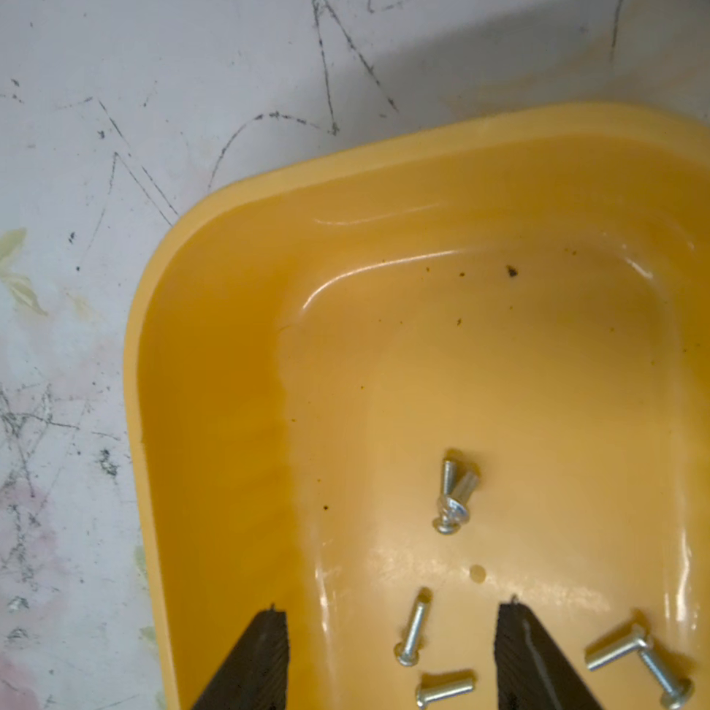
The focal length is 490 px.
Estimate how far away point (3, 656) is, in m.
0.28
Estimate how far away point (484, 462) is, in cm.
17.0
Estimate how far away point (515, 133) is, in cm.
9.6
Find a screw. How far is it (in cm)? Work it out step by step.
Position in the image: (405, 648)
Endpoints: (403, 666), (420, 590)
Apparent size = √((420 − 403)² + (666 − 590)²) = 78 px
True size ≈ 2.9 cm
Depth = focal length × true size / apparent size = 490 × 2.9 / 78 = 18.2 cm
